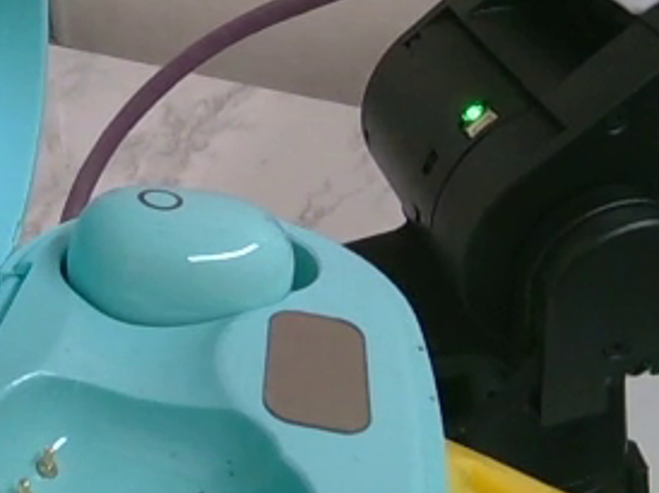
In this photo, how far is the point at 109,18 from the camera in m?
0.874

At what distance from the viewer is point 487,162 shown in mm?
203

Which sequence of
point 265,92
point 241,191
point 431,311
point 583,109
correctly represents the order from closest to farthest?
point 583,109
point 431,311
point 241,191
point 265,92

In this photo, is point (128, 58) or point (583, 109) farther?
point (128, 58)

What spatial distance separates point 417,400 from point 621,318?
14.0cm

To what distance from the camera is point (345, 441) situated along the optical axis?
0.230ft

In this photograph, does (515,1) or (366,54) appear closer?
(515,1)

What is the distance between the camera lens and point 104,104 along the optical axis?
2.467ft

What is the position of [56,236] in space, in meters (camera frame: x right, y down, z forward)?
(-0.027, -0.001, 0.089)

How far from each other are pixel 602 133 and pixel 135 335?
137 mm

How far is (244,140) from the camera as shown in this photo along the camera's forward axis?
711 millimetres

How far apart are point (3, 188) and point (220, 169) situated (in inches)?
23.34

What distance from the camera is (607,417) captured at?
0.851ft

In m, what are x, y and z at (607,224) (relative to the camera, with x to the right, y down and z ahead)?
(0.053, -0.004, 0.193)

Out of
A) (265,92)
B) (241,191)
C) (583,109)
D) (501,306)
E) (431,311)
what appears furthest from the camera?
(265,92)

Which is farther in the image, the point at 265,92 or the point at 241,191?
the point at 265,92

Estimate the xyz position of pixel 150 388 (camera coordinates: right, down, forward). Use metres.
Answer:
(-0.014, 0.011, 0.073)

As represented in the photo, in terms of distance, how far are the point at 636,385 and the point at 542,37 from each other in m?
0.357

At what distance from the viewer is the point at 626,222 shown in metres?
0.192

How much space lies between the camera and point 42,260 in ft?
0.280

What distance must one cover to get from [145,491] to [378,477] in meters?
0.017

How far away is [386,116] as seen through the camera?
0.781 ft

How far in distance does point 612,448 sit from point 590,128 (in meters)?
0.110
